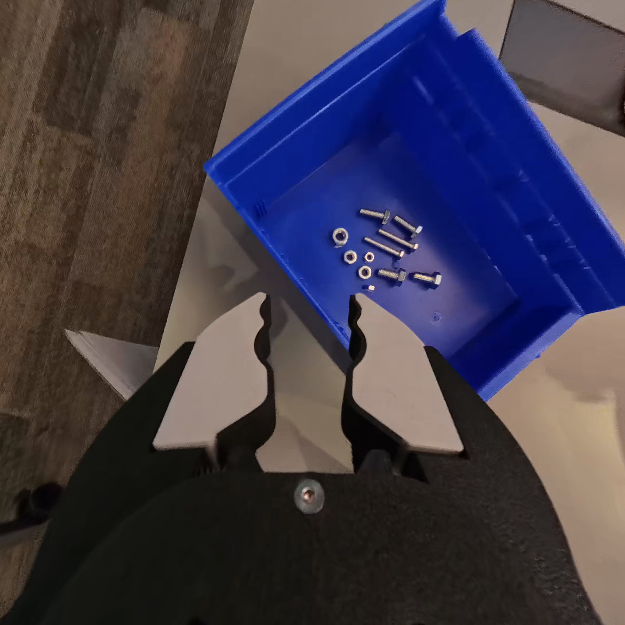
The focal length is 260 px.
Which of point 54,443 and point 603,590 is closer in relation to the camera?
point 603,590

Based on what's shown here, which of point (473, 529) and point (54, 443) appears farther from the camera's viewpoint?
point (54, 443)

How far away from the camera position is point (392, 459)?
0.214 ft

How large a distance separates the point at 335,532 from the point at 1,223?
1407mm

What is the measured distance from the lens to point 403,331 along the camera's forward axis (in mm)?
100

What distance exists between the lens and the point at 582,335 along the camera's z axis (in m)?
0.310

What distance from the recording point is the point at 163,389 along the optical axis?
74 mm

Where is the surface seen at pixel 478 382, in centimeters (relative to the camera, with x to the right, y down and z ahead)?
(15.9, 6.7, 25.1)

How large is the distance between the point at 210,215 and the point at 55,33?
1.339m

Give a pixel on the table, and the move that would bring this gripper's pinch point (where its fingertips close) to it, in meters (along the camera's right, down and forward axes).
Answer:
[558,473], offset (0.290, 0.198, 0.164)

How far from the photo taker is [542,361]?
0.305 metres

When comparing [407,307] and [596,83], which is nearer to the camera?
[407,307]

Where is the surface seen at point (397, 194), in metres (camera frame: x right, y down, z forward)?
(0.092, -0.128, 0.283)

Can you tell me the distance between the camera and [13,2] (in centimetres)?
89.7

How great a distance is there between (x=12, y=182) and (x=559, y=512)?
1.597 m

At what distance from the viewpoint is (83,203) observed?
3.020 feet

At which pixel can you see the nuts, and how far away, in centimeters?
[350,257], 27.9 centimeters

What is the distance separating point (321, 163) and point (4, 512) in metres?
1.497

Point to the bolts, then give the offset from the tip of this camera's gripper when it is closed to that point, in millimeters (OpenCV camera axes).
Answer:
(385, 247), offset (77, -60, 130)

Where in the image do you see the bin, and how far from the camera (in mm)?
(456, 162), 254 mm

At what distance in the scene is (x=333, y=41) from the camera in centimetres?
27.6
